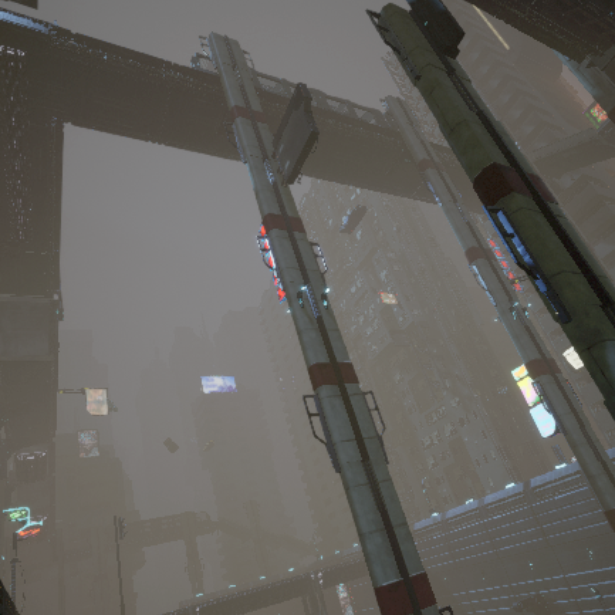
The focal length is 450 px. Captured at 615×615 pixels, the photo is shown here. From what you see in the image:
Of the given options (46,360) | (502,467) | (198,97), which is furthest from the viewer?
(502,467)

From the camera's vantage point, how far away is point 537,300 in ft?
176

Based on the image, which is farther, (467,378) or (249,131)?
(467,378)

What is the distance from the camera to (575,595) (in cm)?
3556

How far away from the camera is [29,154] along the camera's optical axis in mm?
32022

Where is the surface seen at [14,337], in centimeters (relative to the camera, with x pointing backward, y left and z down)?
(-4435, 2868, 315)

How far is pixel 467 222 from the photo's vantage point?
1332 inches

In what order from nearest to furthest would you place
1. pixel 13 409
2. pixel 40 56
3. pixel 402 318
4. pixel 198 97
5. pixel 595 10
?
pixel 595 10, pixel 40 56, pixel 198 97, pixel 13 409, pixel 402 318

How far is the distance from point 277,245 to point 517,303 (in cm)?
1618

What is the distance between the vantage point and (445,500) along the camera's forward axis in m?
66.3

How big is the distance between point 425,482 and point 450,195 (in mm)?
50768

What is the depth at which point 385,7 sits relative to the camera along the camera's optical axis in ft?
54.9

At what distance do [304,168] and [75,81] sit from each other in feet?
57.0

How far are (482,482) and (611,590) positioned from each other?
27.6 m

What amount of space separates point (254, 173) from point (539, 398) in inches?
847

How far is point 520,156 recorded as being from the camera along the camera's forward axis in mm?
13750

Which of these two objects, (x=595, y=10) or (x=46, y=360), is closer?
(x=595, y=10)

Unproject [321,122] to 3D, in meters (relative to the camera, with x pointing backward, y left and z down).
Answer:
(-37.04, -1.11, -13.91)

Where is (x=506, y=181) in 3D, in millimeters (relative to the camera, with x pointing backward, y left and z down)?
(-12117, -5078, -3131)

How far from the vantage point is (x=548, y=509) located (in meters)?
38.3

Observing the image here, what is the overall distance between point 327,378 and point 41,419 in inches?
2059

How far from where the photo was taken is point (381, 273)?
257 ft

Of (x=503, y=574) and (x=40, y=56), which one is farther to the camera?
(x=503, y=574)
